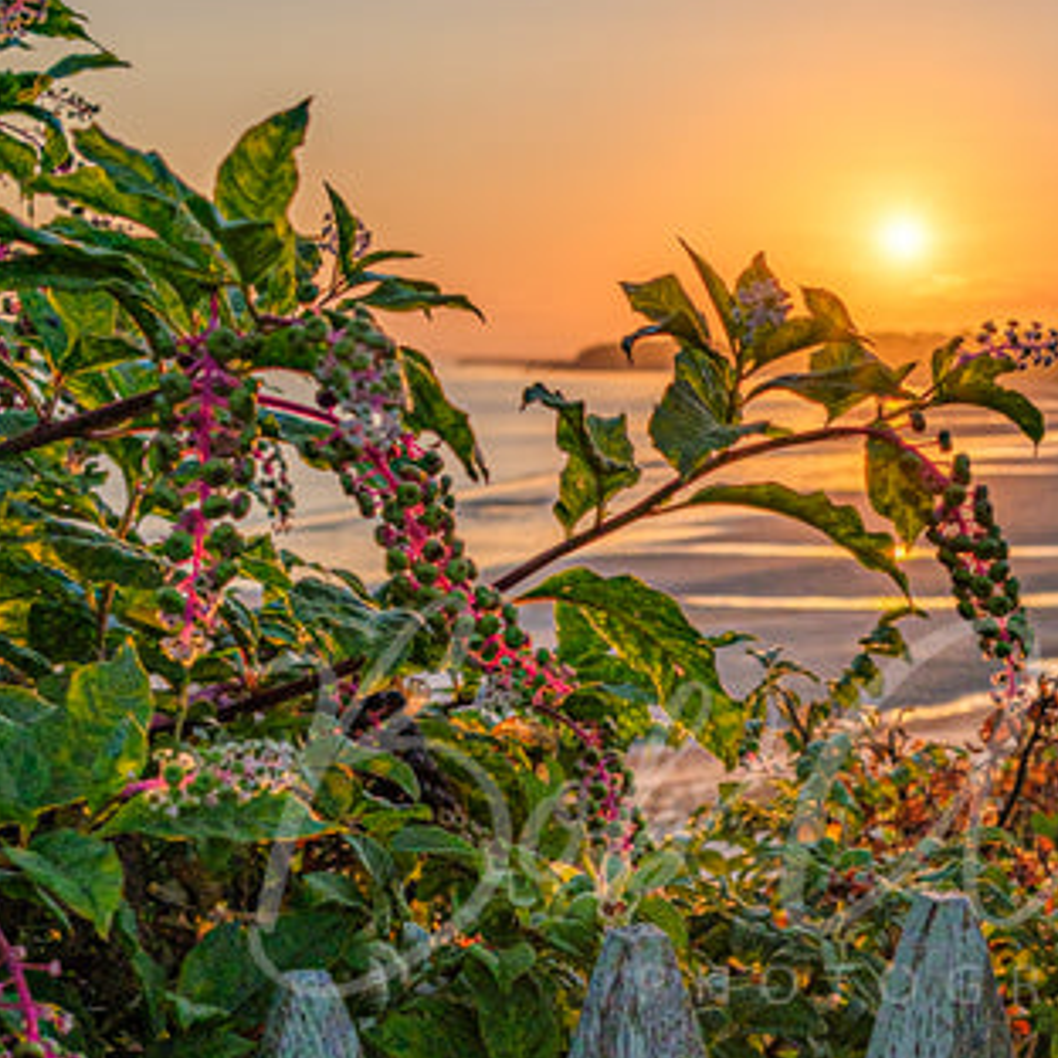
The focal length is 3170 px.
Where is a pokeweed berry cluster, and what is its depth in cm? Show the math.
Location: (418, 517)
Opposite edges: (310, 317), (527, 713)
Apparent size = sqrt((527 - 310)^2 + (713 - 317)^2) = 452 px
Actual size: about 17.1 cm
Depth = focal length * actual size / apparent size = 3170 * 17.1 / 452 = 119.9 cm
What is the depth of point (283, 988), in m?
1.364
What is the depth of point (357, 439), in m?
1.178
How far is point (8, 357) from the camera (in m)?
1.489
